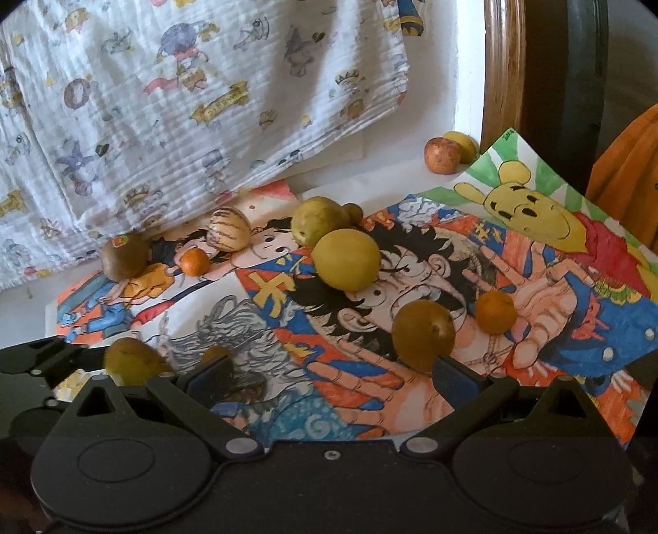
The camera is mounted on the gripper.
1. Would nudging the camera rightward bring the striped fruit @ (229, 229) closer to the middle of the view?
No.
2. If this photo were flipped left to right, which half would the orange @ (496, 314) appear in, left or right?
Left.
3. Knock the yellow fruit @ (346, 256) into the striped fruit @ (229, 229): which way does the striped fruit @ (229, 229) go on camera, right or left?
Left.
